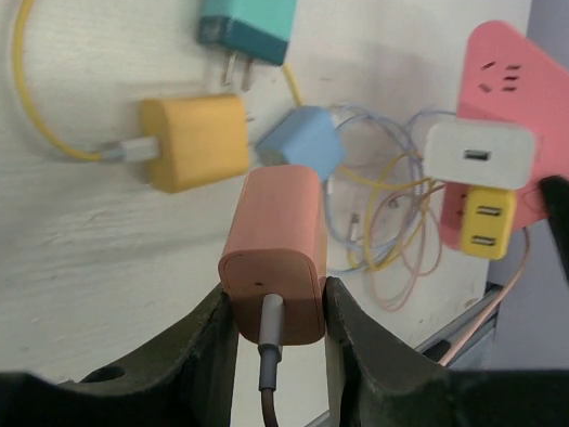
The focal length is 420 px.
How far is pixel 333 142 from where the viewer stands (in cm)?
25.5

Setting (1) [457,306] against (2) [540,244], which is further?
(2) [540,244]

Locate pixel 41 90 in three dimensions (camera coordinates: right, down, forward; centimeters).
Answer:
(-9.5, -4.8, 16.9)

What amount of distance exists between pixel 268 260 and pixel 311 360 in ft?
0.795

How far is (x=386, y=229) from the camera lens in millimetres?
373

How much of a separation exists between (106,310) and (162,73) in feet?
0.379

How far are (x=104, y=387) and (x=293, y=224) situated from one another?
6.6cm

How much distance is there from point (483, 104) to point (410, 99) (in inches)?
4.22

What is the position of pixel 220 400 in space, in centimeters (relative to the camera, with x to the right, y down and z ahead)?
(-1.7, 4.9, 11.1)

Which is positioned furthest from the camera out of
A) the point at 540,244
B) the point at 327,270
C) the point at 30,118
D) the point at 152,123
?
the point at 540,244

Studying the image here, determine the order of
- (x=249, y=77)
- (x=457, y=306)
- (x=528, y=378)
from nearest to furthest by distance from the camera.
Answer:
(x=528, y=378), (x=249, y=77), (x=457, y=306)

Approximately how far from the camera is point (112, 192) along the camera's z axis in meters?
0.196

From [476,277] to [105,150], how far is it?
0.528 m

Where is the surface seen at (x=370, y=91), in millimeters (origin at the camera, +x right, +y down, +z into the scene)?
(65, -93, 318)

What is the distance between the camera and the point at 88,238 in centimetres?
19.3

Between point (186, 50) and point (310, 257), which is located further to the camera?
point (186, 50)

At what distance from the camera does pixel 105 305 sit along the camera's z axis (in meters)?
0.204

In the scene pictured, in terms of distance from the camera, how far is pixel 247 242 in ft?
0.377

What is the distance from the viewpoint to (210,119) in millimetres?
193

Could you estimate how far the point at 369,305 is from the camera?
37.9 centimetres

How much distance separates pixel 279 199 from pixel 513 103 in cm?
19.8

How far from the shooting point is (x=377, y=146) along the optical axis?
33.9 centimetres
